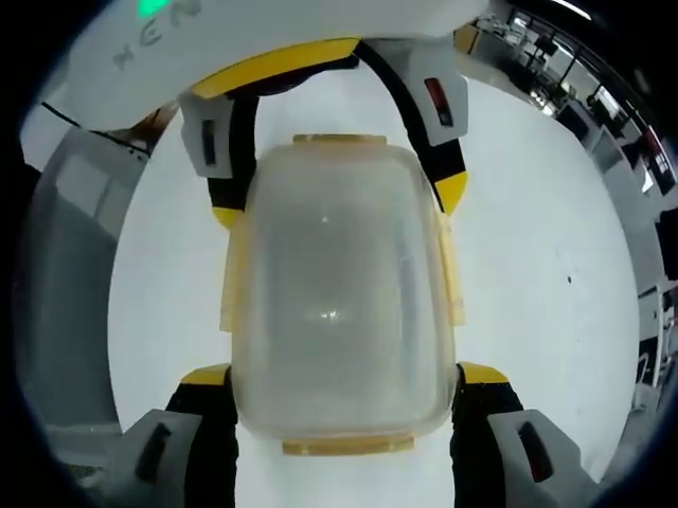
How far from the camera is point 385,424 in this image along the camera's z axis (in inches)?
3.37

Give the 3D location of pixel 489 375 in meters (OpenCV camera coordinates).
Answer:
(0.069, 0.053, 0.078)

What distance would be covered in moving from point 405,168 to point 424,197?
22mm

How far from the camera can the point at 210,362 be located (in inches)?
5.92

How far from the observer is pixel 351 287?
0.110 meters

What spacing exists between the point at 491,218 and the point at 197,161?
0.263 m

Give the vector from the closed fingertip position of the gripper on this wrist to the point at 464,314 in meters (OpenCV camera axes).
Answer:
(0.095, -0.008, 0.044)

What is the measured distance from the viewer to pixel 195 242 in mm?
183

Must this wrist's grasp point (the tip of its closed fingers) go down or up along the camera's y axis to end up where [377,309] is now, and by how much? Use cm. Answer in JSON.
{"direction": "up", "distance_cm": 3.2}

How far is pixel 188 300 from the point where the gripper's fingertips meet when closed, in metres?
0.156

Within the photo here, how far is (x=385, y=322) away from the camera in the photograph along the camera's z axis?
4.08 inches

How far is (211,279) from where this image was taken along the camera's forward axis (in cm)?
17.3

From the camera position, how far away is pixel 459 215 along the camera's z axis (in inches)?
8.00

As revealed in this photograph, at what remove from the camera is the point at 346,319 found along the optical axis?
0.343 feet

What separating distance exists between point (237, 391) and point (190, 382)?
0.079 ft

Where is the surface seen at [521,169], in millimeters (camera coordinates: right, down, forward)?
(275, -140, 242)

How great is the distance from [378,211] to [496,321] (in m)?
0.159

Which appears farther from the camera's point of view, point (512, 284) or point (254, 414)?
point (512, 284)

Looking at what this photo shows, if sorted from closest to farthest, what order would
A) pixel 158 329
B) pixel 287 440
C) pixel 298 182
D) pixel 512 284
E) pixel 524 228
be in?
pixel 287 440, pixel 298 182, pixel 158 329, pixel 512 284, pixel 524 228

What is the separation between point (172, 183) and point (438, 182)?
0.284 meters

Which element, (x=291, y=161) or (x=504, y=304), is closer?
(x=291, y=161)

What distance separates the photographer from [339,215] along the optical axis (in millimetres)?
119

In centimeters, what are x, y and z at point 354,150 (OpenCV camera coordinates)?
(0.7, -6.8, 12.7)

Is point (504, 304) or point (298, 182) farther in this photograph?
point (504, 304)

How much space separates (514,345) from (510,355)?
0.011 metres

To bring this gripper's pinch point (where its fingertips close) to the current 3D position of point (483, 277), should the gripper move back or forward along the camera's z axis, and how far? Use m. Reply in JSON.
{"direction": "forward", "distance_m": 0.056}

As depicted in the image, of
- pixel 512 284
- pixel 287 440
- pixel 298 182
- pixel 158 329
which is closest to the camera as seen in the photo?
pixel 287 440
